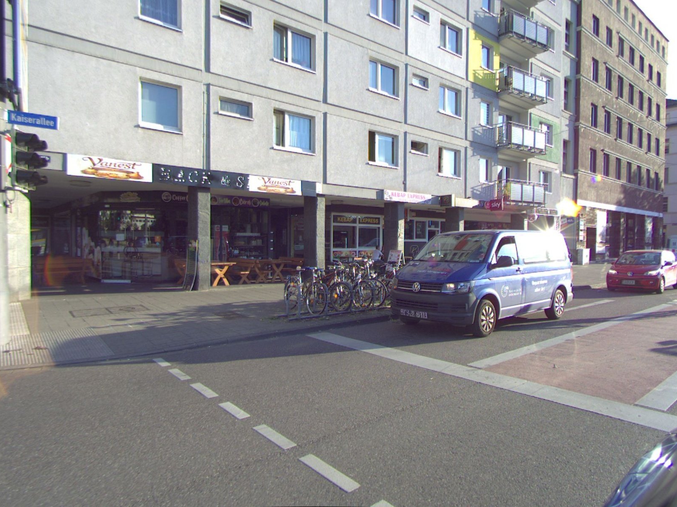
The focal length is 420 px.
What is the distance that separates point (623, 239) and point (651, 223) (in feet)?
23.1

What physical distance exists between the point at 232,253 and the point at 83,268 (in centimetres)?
502

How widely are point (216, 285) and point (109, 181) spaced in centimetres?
436

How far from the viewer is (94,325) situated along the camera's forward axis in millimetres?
7287

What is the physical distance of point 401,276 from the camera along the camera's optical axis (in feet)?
26.9

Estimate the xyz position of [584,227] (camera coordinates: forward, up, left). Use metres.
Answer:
(29.77, 1.70, -16.89)

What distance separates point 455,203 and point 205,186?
11362 millimetres

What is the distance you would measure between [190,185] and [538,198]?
18765 mm

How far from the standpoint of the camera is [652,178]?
39736 millimetres

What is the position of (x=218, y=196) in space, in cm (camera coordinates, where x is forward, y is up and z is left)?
(1522, 202, 443)

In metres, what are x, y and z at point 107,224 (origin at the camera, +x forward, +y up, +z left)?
(15.74, 1.06, 8.92)

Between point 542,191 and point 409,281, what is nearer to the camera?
point 409,281

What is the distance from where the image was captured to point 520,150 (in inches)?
915

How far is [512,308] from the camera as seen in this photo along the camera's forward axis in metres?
8.16

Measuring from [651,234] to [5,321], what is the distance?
4700cm

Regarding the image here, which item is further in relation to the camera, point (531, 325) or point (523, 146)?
point (523, 146)

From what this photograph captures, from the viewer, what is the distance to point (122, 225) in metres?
16.1

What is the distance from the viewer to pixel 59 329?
7.01 metres

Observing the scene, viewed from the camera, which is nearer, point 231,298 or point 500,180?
point 231,298

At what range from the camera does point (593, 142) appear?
1192 inches

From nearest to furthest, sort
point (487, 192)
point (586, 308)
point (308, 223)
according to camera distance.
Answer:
point (586, 308), point (308, 223), point (487, 192)

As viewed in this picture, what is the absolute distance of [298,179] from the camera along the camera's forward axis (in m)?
14.4

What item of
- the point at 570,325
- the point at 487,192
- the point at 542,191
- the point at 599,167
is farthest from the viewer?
the point at 599,167
